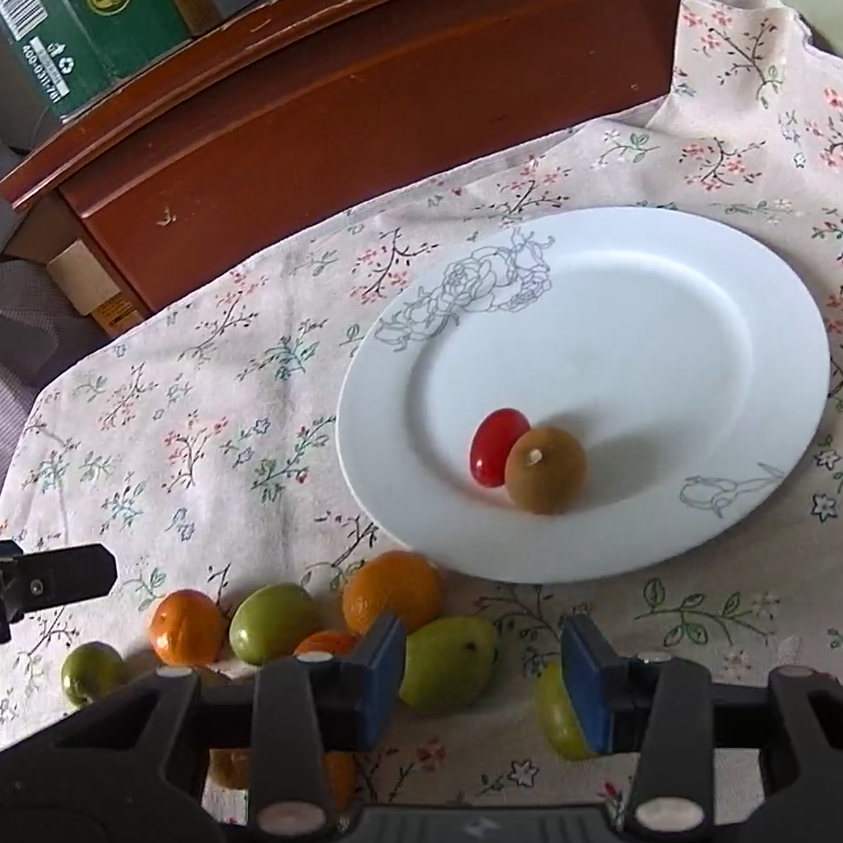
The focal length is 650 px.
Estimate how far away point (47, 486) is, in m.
0.360
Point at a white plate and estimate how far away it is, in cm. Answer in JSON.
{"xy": [661, 312], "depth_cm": 26.2}
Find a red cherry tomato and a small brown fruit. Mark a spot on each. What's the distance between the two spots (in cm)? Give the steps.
Red cherry tomato: pixel (499, 434), depth ~ 23.0 cm
Small brown fruit: pixel (546, 469), depth ~ 20.6 cm
Gap in the image plane ~ 1.9 cm
Depth gap = 23.0 - 20.6 = 2.4 cm
Total distance = sqrt(gap in the image plane**2 + depth gap**2) = sqrt(1.9**2 + 2.4**2) = 3.1 cm
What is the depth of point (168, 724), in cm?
7.1
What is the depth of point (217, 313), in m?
0.391
